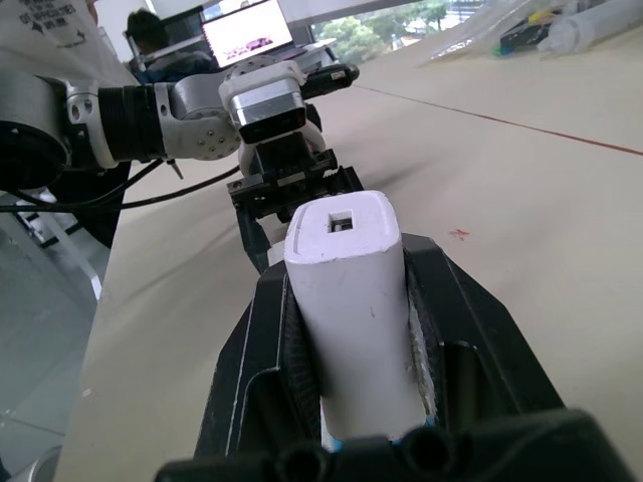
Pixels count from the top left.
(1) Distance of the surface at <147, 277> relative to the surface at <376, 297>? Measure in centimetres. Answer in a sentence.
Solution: Measured point to point, the surface at <376, 297> and the surface at <147, 277> are 31.7 centimetres apart.
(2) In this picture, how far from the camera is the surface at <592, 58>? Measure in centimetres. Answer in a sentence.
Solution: The camera is separated from the surface at <592, 58> by 44.0 centimetres.
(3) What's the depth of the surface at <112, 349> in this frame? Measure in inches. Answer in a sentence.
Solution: The camera sees the surface at <112, 349> at a depth of 10.9 inches.
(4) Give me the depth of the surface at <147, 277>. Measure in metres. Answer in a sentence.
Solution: The camera sees the surface at <147, 277> at a depth of 0.346 metres.
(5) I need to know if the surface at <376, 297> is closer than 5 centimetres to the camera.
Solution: No
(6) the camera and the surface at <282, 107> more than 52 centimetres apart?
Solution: No
